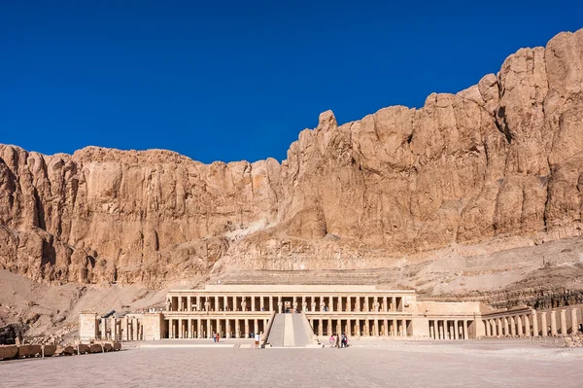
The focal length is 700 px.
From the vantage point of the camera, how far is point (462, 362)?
1292 inches

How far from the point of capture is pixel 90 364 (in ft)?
114

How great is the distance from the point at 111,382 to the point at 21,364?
13268 mm

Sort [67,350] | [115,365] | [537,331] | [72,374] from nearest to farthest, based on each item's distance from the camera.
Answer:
[72,374] → [115,365] → [67,350] → [537,331]

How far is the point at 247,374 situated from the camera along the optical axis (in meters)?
26.6

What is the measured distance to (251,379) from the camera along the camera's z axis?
79.8ft

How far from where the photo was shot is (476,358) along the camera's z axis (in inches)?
1432

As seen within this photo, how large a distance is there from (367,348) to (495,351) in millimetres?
12670

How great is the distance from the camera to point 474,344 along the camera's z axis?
61375 millimetres

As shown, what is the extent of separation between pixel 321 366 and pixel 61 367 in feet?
39.0

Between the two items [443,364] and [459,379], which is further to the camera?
[443,364]

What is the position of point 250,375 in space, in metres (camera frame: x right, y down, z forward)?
(-1.54, 6.76, 26.11)

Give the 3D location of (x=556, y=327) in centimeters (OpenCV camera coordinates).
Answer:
(2797, 1406, 7412)

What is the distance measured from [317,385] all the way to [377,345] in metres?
42.3

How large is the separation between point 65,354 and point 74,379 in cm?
2174

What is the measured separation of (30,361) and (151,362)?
269 inches

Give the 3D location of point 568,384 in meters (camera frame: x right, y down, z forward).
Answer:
(8.39, 5.76, 21.22)

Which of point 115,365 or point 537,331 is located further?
point 537,331

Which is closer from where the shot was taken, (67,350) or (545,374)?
(545,374)

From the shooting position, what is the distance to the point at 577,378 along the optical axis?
2305 centimetres

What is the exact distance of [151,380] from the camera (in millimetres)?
24656

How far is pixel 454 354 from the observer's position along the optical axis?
42000mm

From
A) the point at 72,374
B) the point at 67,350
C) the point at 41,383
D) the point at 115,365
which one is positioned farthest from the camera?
the point at 67,350
